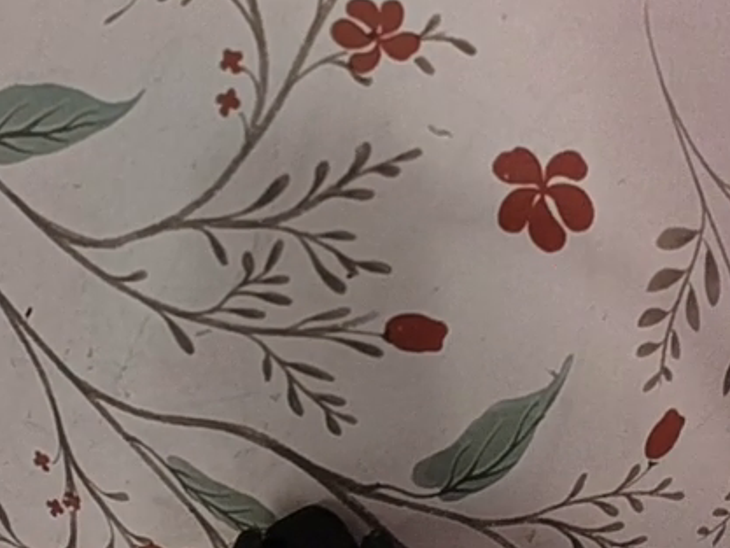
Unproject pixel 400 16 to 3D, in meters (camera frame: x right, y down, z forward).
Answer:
(0.006, -0.039, 0.085)

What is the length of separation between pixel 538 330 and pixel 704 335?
0.031m

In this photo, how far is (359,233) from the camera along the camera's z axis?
0.091m

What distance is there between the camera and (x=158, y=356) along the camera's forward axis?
95 mm

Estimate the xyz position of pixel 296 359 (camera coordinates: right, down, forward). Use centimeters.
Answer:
(-1.1, 1.4, 9.4)

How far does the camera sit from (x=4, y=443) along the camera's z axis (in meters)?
0.099

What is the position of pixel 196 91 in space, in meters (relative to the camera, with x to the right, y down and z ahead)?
(-0.026, -0.029, 0.088)

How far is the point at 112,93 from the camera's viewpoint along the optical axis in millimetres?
88

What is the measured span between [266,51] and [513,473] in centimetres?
8.0

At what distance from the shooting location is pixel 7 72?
88mm

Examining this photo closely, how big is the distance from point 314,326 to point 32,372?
2.11 inches

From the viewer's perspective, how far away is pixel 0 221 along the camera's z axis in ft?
0.303

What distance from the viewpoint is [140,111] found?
89mm

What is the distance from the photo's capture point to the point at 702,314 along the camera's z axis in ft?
0.298

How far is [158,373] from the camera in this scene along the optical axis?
9.5 cm

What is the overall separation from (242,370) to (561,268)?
5.3 centimetres

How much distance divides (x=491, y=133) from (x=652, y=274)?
35 mm
